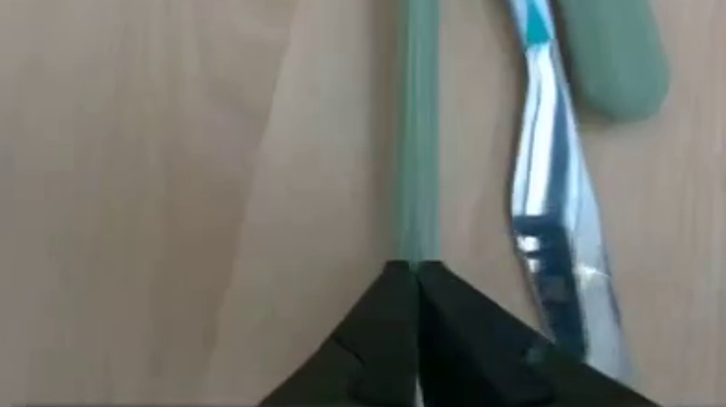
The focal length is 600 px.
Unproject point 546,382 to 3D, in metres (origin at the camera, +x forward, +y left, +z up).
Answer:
(0.063, -0.019, -0.019)

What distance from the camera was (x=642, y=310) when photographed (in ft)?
0.422

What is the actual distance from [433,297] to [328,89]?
5.0 centimetres

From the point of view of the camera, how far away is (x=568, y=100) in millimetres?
122

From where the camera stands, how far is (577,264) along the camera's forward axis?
12.2cm

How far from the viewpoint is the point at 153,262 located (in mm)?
116

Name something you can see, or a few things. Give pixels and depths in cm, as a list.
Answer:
- slim pale green plastic-handled utensil (419, 69): 11.9 cm
- blue-and-white patterned fork (542, 102): 12.0 cm

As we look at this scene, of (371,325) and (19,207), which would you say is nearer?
(371,325)

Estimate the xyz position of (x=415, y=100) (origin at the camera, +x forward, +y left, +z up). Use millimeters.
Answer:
(118, -10, 21)

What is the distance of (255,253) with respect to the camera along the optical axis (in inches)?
4.58

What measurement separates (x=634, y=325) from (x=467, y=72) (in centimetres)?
6.4

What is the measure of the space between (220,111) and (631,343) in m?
0.098

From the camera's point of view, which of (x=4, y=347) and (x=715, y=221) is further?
(x=715, y=221)

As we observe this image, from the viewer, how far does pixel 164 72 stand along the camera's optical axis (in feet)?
0.383

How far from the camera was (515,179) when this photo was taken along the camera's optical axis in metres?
0.120

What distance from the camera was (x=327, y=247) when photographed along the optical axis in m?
0.118
